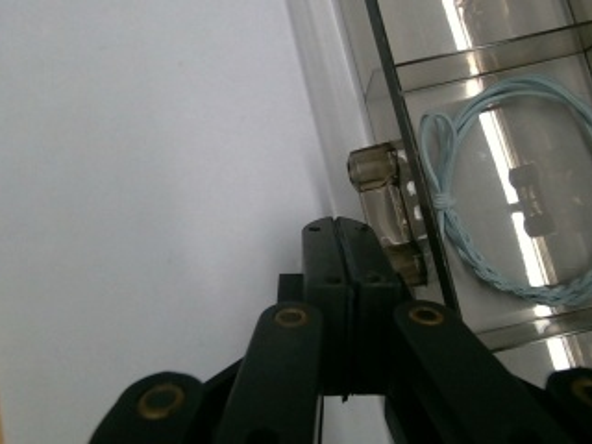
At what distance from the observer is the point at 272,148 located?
116 millimetres

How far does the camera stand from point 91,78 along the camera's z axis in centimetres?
11.8

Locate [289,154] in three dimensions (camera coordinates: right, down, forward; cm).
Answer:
(-0.2, -1.9, 11.6)

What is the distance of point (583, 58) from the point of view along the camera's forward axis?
0.119 meters

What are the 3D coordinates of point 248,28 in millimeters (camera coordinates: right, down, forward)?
(-14, -58, 119)

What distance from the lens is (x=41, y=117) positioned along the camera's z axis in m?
0.117

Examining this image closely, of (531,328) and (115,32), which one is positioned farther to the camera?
(115,32)

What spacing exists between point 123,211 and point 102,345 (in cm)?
3.7

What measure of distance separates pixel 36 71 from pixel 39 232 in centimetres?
4.8

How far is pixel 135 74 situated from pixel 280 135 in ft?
0.152

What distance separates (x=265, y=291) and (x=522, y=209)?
0.077m

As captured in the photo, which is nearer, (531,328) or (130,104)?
(531,328)

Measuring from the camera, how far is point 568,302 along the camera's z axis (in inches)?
4.40

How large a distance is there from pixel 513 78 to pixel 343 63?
0.050m

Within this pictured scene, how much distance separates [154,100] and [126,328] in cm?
6.5

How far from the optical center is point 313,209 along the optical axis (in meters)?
0.114

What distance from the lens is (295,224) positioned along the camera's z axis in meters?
0.114

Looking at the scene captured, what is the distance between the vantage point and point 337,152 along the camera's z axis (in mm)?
116

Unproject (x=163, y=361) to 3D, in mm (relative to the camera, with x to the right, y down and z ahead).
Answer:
(-36, 38, 110)

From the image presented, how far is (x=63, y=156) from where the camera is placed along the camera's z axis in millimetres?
116
